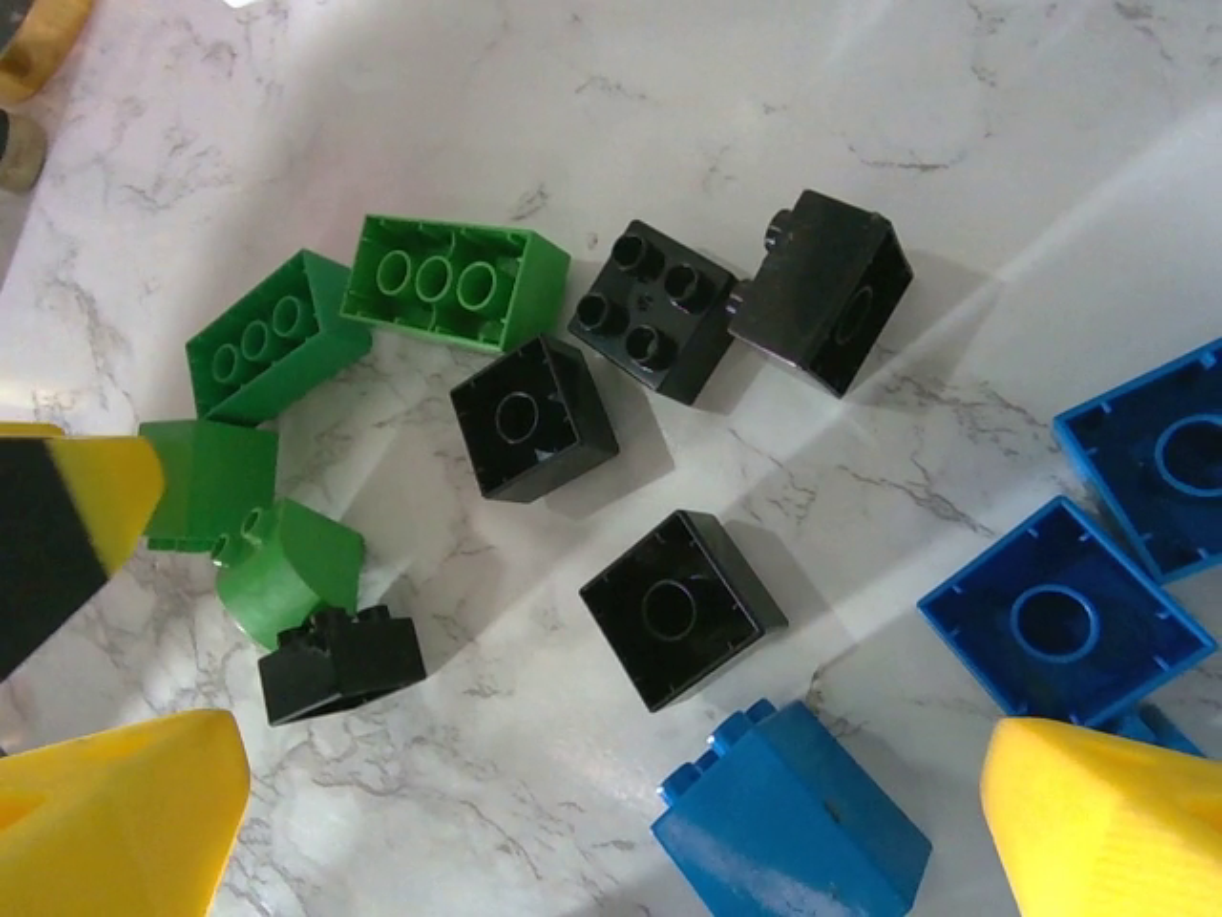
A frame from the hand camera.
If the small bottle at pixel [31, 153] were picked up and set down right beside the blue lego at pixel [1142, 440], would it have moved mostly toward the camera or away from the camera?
Toward the camera

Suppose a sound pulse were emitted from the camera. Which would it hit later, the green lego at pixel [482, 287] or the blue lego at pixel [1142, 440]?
The green lego

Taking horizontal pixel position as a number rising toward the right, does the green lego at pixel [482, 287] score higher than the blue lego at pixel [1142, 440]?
No

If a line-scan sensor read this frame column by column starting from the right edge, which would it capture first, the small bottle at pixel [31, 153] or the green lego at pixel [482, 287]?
The green lego

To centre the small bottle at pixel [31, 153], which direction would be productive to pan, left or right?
Left

